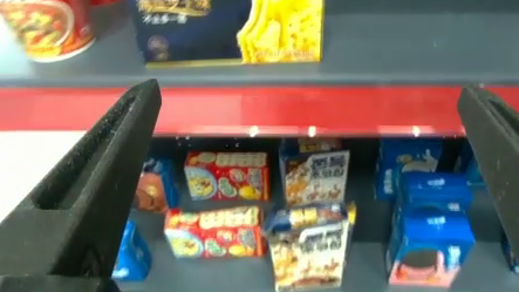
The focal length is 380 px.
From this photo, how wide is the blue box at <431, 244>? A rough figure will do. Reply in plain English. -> The width across the blue box at <431, 244> works out to 0.11m.
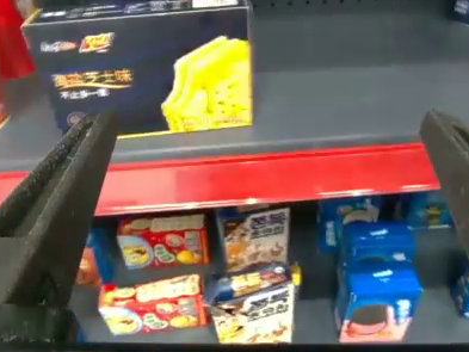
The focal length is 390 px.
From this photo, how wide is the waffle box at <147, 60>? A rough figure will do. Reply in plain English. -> The width across the waffle box at <147, 60> works out to 0.11m.
